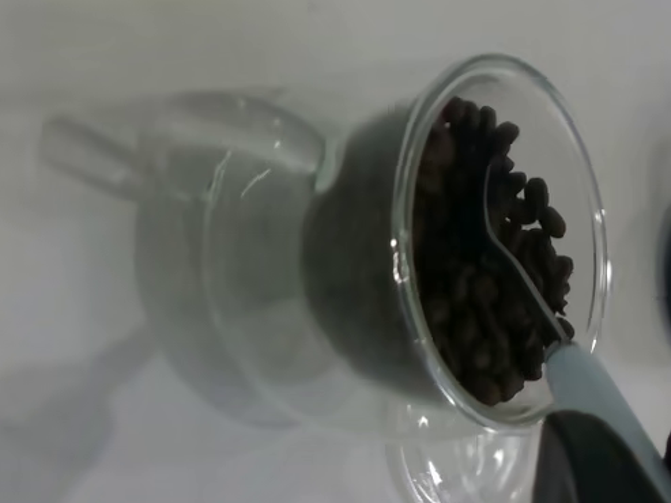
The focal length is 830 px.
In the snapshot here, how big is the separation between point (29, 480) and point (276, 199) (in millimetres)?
110

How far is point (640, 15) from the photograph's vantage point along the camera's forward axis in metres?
0.450

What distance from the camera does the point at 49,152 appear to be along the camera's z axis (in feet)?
0.687

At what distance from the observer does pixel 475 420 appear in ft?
0.611

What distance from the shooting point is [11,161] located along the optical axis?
20.2 centimetres

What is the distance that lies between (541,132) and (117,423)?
5.35 inches

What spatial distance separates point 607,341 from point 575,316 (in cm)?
17.4

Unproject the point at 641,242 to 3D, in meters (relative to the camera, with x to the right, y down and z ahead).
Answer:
(0.154, -0.004, 0.427)

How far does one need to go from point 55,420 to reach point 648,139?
0.348 metres

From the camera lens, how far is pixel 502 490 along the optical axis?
32.7 centimetres

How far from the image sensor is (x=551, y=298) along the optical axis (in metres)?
0.226

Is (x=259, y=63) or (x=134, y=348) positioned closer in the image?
(x=134, y=348)

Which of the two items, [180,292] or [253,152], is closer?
[180,292]

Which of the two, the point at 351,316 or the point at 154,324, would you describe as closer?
the point at 351,316

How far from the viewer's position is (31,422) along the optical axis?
0.650 feet

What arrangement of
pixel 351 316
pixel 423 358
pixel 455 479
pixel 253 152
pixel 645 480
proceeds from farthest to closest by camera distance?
pixel 455 479
pixel 253 152
pixel 351 316
pixel 423 358
pixel 645 480

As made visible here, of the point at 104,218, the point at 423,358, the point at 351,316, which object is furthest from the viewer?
the point at 104,218

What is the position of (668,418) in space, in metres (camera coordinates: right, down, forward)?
(0.170, 0.085, 0.431)

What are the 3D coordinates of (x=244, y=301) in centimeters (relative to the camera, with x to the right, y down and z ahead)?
(-2.7, 1.5, 24.7)

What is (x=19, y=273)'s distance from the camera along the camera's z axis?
0.200 m

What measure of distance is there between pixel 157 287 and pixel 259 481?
0.066 meters

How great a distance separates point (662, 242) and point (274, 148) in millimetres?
263

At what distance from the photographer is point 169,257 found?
0.756 feet
